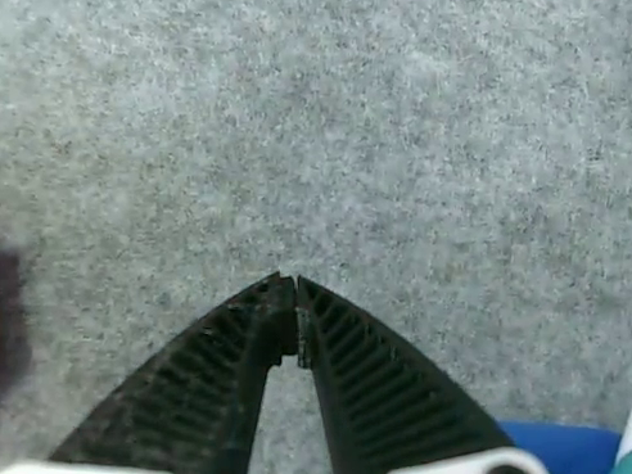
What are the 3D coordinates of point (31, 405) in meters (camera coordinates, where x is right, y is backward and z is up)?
(-0.076, -0.160, -0.045)

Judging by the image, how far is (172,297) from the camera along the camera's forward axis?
0.536 ft

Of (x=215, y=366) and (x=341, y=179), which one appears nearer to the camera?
(x=215, y=366)

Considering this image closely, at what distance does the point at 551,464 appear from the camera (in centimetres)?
15.4

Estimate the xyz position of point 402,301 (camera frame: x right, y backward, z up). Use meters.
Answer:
(0.025, -0.166, -0.018)

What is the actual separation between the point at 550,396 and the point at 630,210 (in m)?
0.06

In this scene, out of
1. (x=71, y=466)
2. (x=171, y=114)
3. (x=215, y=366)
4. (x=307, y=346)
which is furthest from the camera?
(x=171, y=114)

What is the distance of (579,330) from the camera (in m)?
0.17

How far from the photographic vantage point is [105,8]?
6.55 inches

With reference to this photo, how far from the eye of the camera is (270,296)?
0.13 metres

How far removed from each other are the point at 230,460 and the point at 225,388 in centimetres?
1.2

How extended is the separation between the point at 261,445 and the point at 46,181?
0.09 metres

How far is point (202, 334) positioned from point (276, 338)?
0.060 feet

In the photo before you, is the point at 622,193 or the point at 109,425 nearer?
the point at 109,425

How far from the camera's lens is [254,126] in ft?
0.55

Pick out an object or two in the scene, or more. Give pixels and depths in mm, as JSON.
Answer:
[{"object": "blue garment", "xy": [561, 447], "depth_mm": 156}]

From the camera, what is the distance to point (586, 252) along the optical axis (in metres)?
0.17

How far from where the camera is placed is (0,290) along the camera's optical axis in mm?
162
